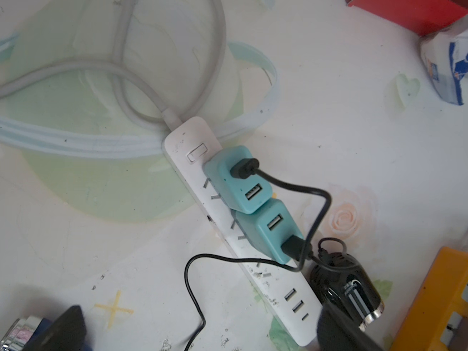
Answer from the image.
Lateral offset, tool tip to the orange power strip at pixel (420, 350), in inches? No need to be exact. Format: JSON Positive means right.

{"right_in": 9}

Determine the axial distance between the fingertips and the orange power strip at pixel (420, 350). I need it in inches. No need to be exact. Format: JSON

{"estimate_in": 4}

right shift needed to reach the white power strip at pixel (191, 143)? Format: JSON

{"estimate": false}

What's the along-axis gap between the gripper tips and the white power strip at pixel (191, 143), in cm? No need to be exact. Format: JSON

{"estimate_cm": 13}

